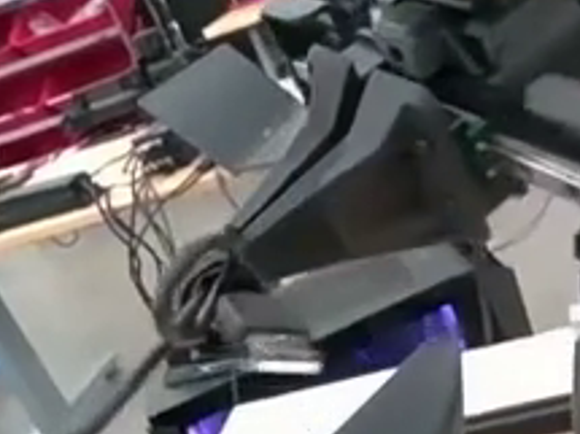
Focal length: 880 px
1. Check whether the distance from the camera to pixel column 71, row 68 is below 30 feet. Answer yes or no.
yes
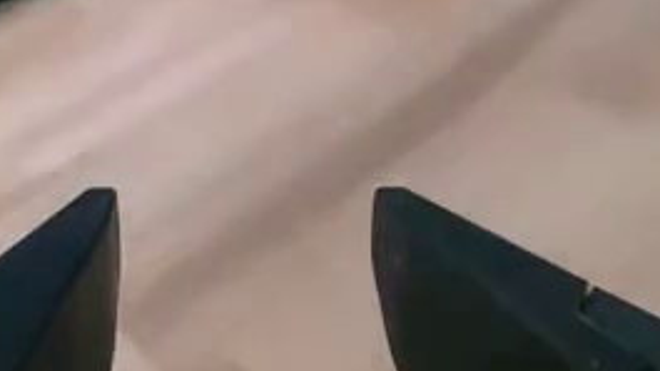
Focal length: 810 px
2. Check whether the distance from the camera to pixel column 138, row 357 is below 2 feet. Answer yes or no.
yes
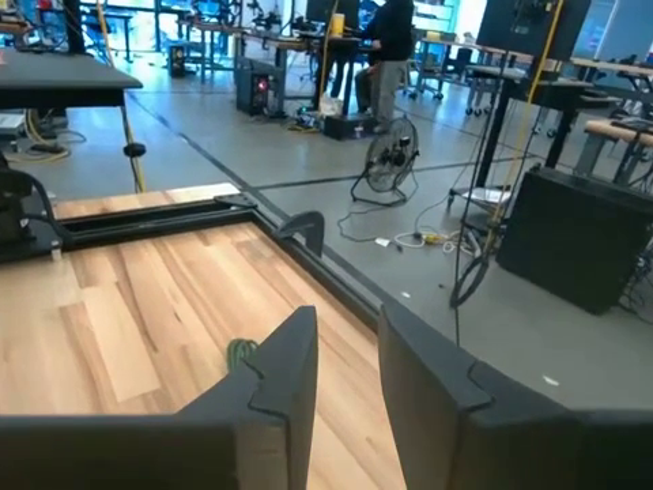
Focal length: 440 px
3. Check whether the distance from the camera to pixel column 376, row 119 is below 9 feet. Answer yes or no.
no
